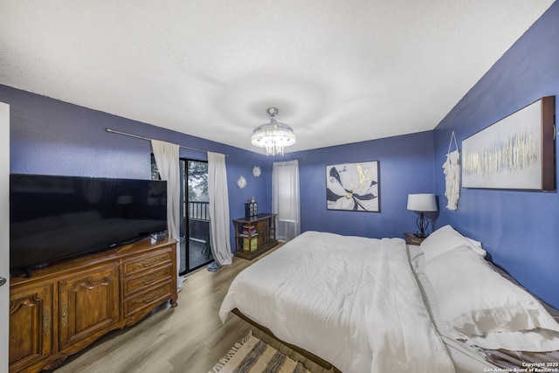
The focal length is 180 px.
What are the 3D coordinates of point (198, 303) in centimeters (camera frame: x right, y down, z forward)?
(-103, 150, 226)

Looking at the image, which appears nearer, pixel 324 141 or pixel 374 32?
pixel 374 32

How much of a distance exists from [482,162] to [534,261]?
838 millimetres

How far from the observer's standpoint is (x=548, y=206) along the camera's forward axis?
100cm

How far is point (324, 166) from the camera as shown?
13.1 ft

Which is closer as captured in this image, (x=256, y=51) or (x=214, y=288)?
(x=256, y=51)

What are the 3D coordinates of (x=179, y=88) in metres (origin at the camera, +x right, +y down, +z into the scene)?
(-0.94, -0.92, 1.66)

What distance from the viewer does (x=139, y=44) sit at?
115 cm

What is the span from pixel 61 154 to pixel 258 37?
2345 mm

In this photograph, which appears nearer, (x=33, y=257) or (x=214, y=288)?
(x=33, y=257)

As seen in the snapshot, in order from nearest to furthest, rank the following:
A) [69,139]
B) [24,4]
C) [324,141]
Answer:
[24,4], [69,139], [324,141]

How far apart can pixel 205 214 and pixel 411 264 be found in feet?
11.6

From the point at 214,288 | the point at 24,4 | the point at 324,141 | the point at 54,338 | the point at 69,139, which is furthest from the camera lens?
the point at 324,141

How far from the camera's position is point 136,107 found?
2.02 metres

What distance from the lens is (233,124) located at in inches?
100

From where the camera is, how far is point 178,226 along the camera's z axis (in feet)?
8.91

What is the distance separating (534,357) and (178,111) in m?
3.22

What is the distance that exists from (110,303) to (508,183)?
348cm

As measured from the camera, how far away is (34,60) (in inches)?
50.9

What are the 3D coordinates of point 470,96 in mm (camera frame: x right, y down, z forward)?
(1884, -888, 1742)

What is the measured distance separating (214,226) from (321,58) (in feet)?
9.99

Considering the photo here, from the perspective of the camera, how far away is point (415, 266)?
1857 mm

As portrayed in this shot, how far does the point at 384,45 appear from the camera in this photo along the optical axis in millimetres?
1185
